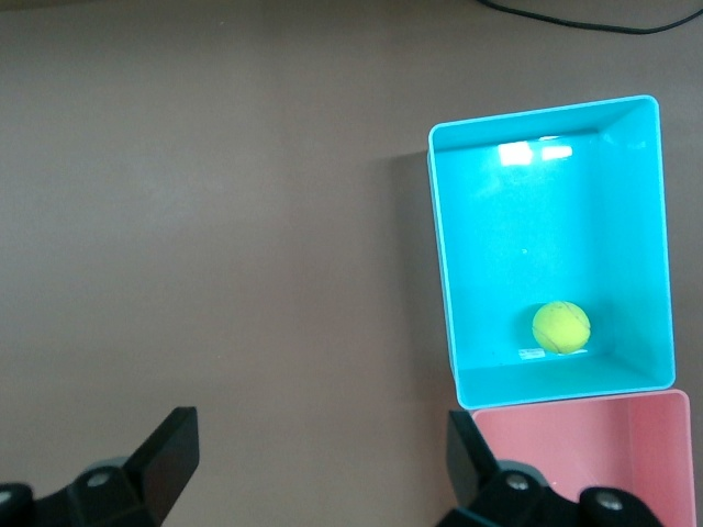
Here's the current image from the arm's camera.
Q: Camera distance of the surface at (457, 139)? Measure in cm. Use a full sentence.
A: The camera sees the surface at (457, 139) at a depth of 51.9 centimetres.
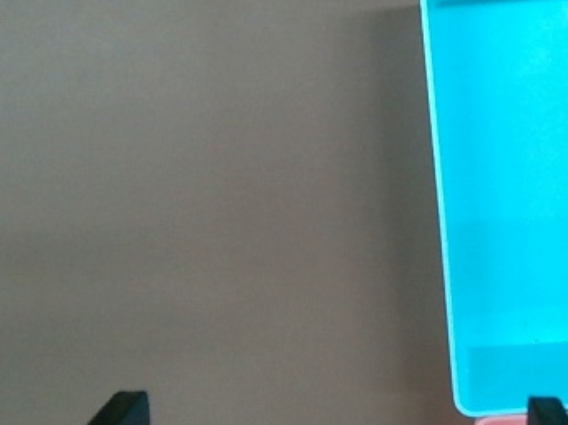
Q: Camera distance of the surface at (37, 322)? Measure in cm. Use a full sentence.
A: The camera sees the surface at (37, 322) at a depth of 63.1 centimetres.
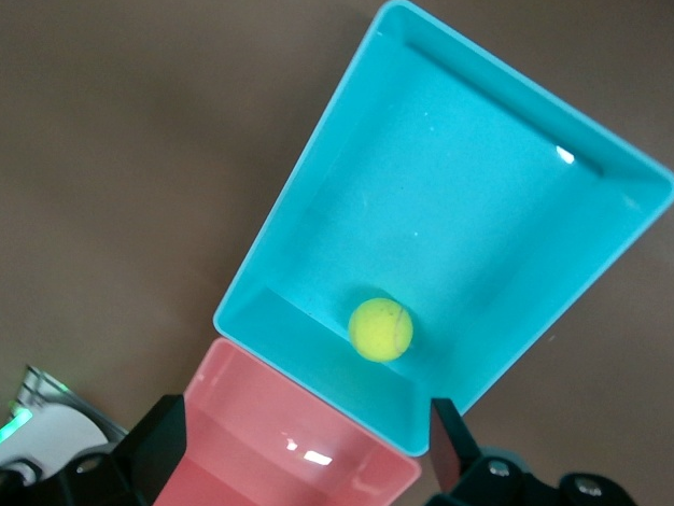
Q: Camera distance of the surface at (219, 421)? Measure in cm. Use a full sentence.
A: The camera sees the surface at (219, 421) at a depth of 57.2 centimetres.
